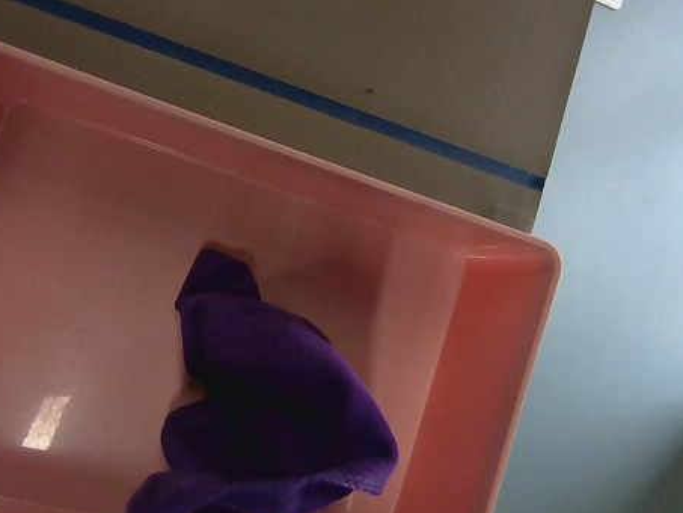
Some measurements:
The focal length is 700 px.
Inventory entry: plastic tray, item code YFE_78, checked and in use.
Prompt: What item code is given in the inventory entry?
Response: YFE_78

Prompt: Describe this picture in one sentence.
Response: A crumpled purple cloth lies in a pinkish-red plastic tray, next to a brown surface with a blue stripe and a pale blue-grey area.

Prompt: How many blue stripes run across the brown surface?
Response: Just one

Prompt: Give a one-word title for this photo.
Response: Cloth

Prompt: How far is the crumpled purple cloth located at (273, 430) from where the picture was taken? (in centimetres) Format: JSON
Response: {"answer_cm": 43.4}

